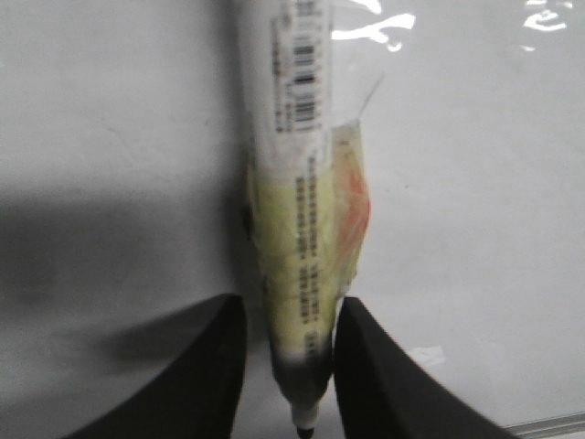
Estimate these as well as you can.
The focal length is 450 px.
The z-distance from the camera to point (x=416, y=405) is 2.8 inches.
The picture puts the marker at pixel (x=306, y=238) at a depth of 3.4 inches.
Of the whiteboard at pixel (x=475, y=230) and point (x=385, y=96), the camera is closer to point (x=385, y=96).
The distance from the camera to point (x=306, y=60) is 2.9 inches.
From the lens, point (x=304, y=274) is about 3.6 inches away.
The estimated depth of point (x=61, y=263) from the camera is 4.3 inches.
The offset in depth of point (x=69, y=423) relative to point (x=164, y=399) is 2.5 inches.
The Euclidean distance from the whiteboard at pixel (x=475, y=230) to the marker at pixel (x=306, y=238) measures 2.5 inches.
